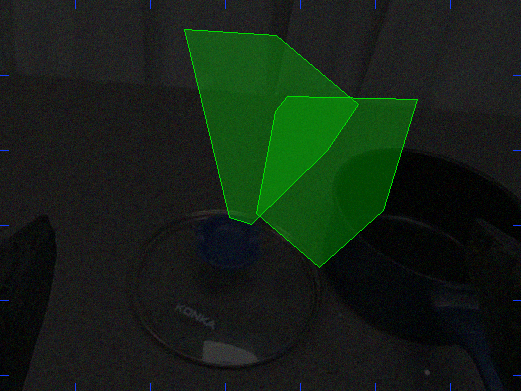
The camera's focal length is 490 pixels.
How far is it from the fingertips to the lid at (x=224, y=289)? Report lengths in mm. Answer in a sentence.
I'd put it at 350 mm.
